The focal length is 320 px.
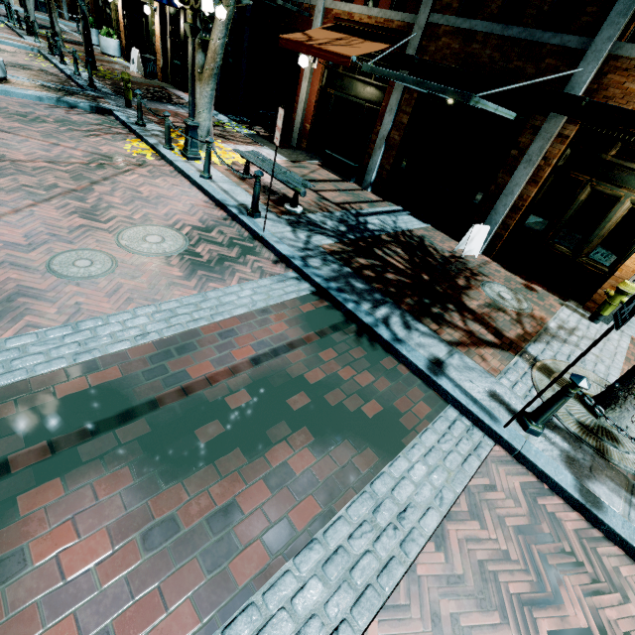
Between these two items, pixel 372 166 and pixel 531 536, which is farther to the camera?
pixel 372 166

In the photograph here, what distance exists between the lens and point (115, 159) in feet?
23.8

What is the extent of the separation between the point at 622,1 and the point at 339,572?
9.25m

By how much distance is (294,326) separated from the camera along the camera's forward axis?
14.1 ft

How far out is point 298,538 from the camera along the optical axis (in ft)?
7.91

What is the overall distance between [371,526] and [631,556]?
2.53m

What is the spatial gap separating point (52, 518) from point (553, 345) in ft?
22.0

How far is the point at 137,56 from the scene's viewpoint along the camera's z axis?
15844mm

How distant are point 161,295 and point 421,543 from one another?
390 centimetres

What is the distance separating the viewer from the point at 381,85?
9.59 metres

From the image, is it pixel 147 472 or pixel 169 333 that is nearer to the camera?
pixel 147 472

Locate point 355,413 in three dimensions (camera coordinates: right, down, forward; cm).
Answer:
(41, 104, 344)

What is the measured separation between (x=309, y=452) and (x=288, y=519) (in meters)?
0.59

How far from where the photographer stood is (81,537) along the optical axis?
6.91ft

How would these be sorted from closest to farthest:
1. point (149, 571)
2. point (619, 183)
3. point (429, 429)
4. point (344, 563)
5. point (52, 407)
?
point (149, 571)
point (344, 563)
point (52, 407)
point (429, 429)
point (619, 183)

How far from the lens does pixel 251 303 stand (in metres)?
4.45

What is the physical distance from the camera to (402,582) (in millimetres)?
2348

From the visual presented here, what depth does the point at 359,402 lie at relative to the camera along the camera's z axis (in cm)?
357

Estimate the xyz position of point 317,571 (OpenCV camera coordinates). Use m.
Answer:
(0.00, 1.82, 2.28)

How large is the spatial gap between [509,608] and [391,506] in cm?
104

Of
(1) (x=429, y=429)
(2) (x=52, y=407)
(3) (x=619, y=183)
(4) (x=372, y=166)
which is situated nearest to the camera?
(2) (x=52, y=407)

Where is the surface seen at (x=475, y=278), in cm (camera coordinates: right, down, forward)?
(341, -85, 685)

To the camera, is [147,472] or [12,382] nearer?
[147,472]
